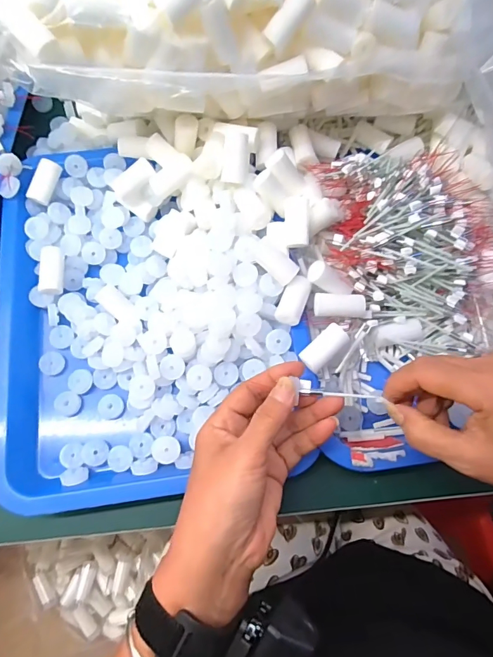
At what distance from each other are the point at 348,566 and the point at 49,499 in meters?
0.281

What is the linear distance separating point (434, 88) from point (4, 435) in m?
0.463

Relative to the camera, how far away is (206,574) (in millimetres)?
232

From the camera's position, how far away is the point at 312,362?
328mm

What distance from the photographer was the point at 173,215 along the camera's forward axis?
1.214 feet

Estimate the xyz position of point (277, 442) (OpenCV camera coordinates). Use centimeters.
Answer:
(2.3, 8.4, 30.1)

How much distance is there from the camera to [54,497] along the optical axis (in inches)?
12.44

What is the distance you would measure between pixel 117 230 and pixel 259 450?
0.843ft

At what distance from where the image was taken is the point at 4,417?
12.85 inches

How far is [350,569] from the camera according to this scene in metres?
0.391

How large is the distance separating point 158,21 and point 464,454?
346 mm

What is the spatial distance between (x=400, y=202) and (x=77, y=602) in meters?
0.648

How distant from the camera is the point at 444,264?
0.337 m

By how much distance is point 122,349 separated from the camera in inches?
13.69

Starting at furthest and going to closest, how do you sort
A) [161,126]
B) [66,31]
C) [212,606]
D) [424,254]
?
[161,126] → [424,254] → [66,31] → [212,606]

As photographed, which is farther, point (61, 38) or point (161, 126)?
point (161, 126)

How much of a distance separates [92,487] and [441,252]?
1.128 feet

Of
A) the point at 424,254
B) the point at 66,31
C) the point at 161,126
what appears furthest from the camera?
the point at 161,126

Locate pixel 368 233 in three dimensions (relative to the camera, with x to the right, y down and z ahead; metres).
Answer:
(0.102, -0.079, 0.342)

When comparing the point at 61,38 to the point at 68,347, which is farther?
the point at 68,347

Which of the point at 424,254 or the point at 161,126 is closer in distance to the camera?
the point at 424,254

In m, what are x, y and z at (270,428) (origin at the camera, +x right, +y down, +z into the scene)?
(0.015, 0.063, 0.259)

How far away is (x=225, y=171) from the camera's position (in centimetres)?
34.8
